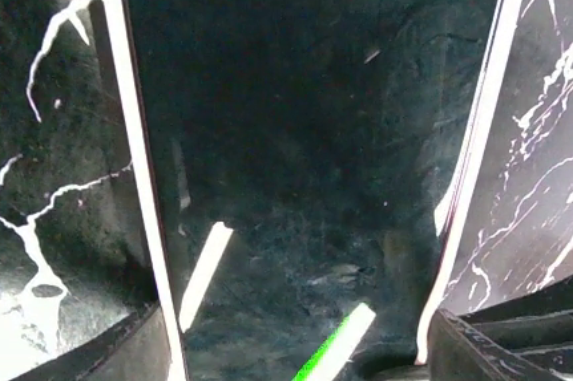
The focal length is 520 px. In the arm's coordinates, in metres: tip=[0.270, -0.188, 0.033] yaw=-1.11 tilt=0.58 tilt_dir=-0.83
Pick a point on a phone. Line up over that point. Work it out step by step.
Phone: pixel (311, 69)
Spot straight below the gripper: (302, 314)
Gap right in the picture ≈ 0.003 m
Gap up in the picture ≈ 0.070 m
Picture right, in the arm's axes = (cos(yaw), sin(yaw)) = (cos(-1.11), sin(-1.11)) = (0.445, -0.896)
Picture up, in the arm's axes = (-sin(yaw), cos(yaw)) = (0.896, 0.445)
Move = gap right * picture right + gap up * picture up = 0.003 * (0.445, -0.896) + 0.070 * (0.896, 0.445) = (0.064, 0.028) m
Goal = tip + move = (0.270, -0.188) + (0.064, 0.028) = (0.334, -0.160) m
Length of the move = sqrt(0.064^2 + 0.028^2) = 0.070 m
Lined up already (within 0.02 m)? 0.070 >= 0.02, so no
